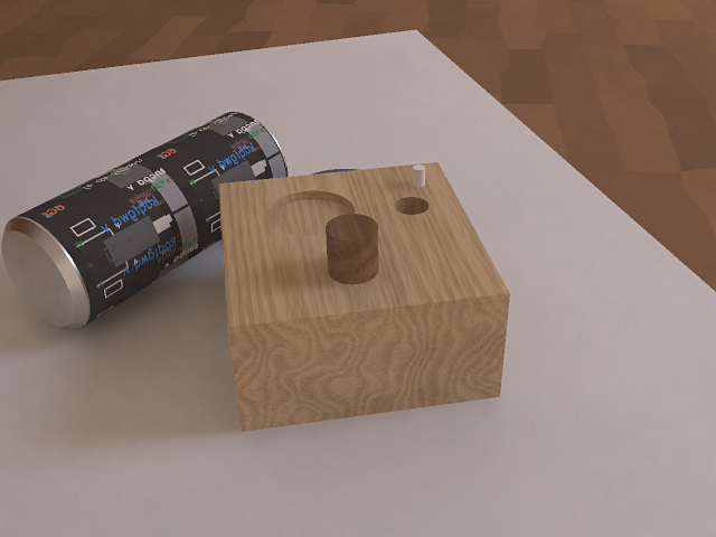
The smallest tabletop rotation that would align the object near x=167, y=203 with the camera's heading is 37 degrees.
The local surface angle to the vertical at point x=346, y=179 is 90 degrees.
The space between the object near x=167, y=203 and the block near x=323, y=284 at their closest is 0.9 centimeters.
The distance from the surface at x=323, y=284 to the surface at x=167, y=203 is 10.2 centimeters.
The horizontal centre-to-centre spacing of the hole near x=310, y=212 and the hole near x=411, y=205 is 4.2 centimeters.
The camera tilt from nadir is 56 degrees.
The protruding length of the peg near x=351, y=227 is 1.8 centimeters.
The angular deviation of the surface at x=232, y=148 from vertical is 55 degrees.
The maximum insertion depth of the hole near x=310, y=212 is 0.4 centimeters.
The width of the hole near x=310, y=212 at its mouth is 3.6 centimeters.
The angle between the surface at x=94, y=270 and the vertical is 18 degrees.
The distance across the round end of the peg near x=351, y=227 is 1.9 centimeters.
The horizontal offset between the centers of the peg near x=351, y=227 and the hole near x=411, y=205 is 5.2 centimeters.
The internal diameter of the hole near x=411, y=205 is 1.5 centimeters.
